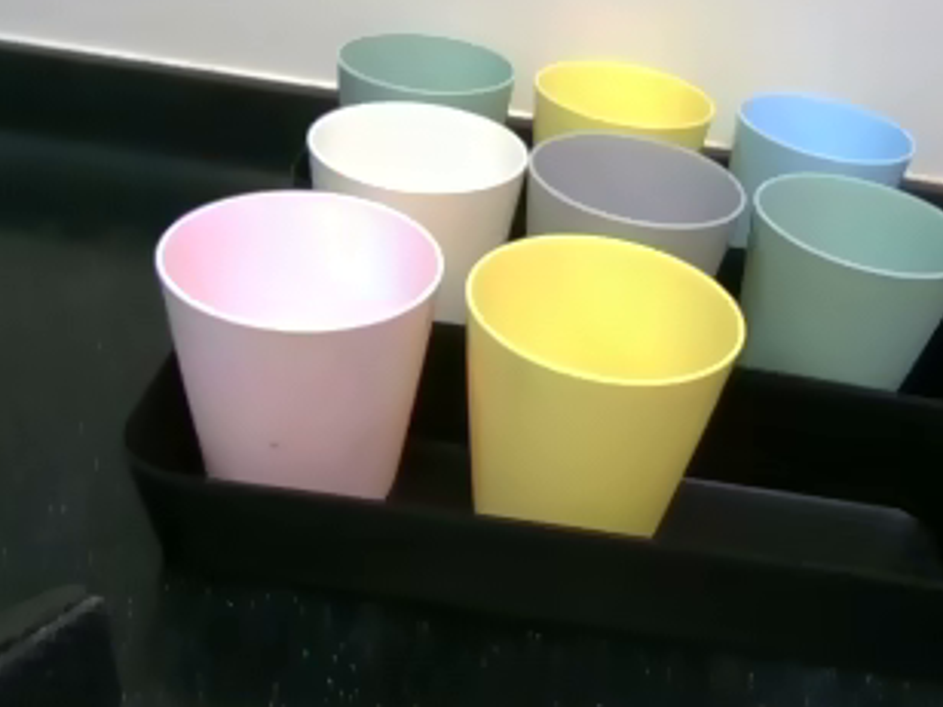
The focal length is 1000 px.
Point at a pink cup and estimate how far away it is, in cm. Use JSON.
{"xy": [301, 270], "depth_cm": 30.1}
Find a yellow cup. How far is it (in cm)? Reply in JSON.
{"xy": [607, 332], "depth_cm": 30.1}
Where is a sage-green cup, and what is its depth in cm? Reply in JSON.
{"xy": [825, 325], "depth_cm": 32.8}
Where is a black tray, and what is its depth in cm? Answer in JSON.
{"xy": [880, 518], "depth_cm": 34.5}
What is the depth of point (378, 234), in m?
0.30
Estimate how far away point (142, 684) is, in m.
0.25
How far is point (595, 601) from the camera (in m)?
0.28
